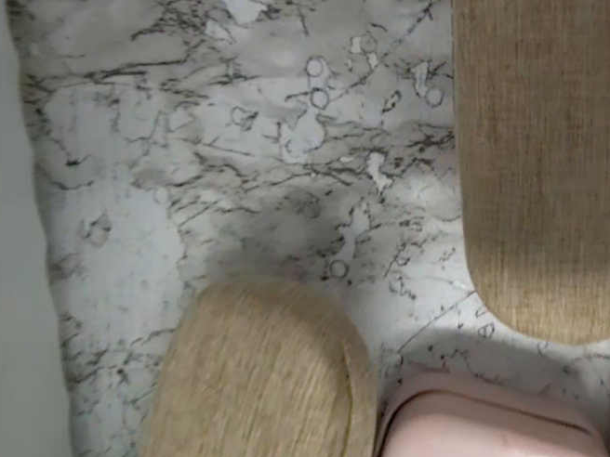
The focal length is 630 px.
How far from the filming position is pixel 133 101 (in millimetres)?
205

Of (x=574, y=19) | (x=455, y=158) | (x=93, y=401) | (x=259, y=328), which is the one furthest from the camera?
(x=93, y=401)

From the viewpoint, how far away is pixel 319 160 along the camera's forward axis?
0.194 meters

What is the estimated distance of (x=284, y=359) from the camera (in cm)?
15.5

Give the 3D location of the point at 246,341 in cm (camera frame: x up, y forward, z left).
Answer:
(-2.5, 16.1, 1.2)

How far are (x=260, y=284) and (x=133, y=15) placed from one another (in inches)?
3.37

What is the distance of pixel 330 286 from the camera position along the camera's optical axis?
19.8cm

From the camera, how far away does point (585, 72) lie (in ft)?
0.449

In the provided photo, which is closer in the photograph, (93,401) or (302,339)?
(302,339)

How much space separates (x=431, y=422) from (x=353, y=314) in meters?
0.043

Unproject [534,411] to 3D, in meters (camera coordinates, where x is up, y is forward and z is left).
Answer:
(-0.051, 0.174, -0.066)

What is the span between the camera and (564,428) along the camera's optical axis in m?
0.168

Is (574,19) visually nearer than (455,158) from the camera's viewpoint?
Yes

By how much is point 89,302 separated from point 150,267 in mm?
20

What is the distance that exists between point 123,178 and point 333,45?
0.233 feet

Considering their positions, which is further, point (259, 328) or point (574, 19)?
point (259, 328)

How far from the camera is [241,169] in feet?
0.657

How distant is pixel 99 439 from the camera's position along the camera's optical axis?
8.67 inches

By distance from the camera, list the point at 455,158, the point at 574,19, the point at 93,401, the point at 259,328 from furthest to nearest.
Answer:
the point at 93,401
the point at 455,158
the point at 259,328
the point at 574,19

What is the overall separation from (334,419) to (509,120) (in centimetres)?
7.9

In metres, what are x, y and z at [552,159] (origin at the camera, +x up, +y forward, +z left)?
(0.016, 0.143, -0.059)

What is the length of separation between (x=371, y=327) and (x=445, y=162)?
0.173 ft

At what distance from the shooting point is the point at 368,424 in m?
0.159
